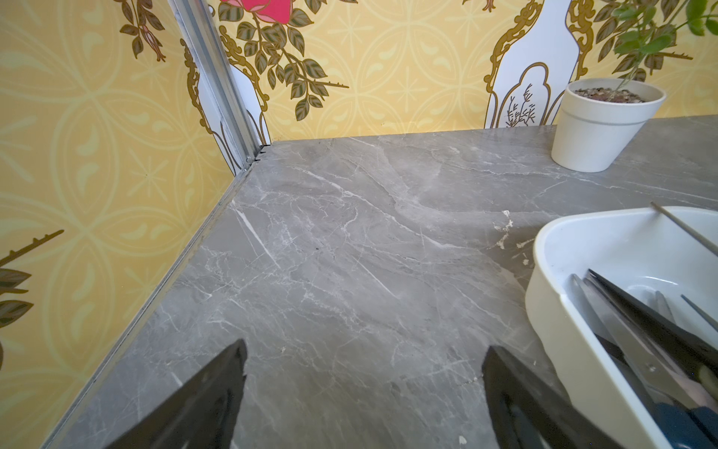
**How much should the claw move across and up or down to aim at the scissors near x=654, y=371 in millimetres?**
Right by 175 millimeters, then down by 56 millimeters

**Tell me how much farther the gripper must advance to line up with the scissors near x=654, y=371. Give it in millimetres.**
32 millimeters

